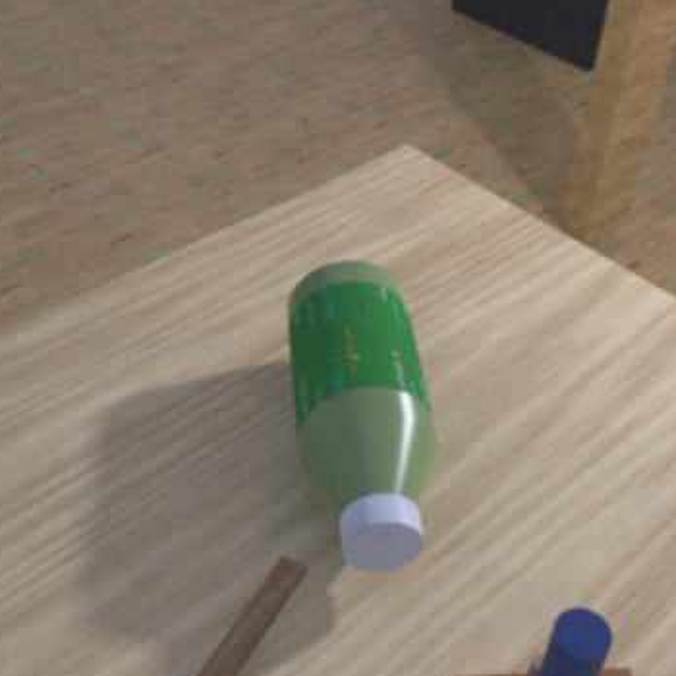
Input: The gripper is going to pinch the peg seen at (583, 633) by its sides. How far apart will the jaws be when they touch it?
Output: 1.6 cm
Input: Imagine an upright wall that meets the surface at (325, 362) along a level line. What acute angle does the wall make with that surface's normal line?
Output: 34 degrees
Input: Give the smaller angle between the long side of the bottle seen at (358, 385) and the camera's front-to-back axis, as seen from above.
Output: 6 degrees
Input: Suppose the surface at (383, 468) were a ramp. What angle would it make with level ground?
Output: 30 degrees
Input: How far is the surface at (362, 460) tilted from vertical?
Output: 56 degrees
